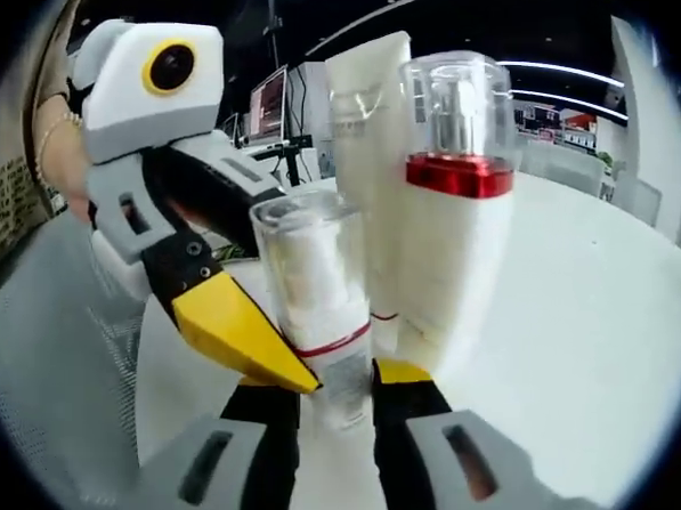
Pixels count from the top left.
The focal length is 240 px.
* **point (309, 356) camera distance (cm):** 7.1
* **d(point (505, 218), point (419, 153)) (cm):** 4.2
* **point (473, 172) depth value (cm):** 6.3
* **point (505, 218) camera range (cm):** 7.4
